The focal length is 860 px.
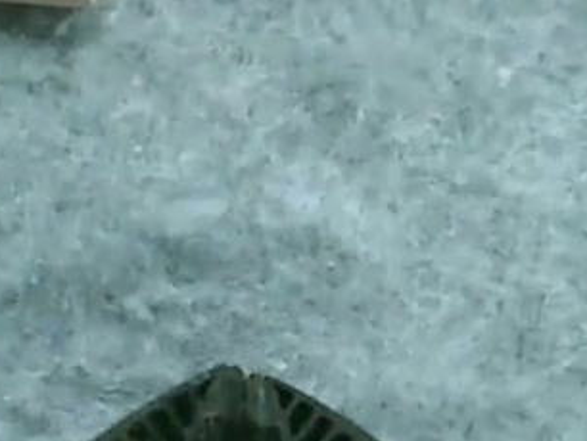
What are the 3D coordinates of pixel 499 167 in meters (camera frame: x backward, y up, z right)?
(-0.143, 0.009, 0.034)

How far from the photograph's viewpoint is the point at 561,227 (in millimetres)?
142

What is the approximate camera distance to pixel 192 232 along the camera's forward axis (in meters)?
0.138

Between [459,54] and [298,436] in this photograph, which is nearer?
[298,436]

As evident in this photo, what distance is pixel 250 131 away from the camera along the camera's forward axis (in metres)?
0.142

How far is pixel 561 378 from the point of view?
5.42 inches

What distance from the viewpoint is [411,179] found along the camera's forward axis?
0.142 m

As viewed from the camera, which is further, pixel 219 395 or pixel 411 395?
pixel 411 395

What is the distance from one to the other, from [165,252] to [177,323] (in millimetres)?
11

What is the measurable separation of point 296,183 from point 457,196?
2.7 cm

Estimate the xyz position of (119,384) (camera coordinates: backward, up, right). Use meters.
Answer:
(-0.135, -0.026, -0.027)

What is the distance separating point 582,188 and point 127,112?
7.6 cm

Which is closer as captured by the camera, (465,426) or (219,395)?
(219,395)

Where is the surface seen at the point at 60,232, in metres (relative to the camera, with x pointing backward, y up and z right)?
(-0.137, -0.002, -0.037)

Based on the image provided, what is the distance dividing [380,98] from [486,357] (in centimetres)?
4.6

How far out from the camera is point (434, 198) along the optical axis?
0.141 metres

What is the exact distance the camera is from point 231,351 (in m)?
0.136

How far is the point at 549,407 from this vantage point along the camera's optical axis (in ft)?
0.450

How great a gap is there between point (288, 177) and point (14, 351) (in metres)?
0.051

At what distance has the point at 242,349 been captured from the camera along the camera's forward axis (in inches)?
5.36
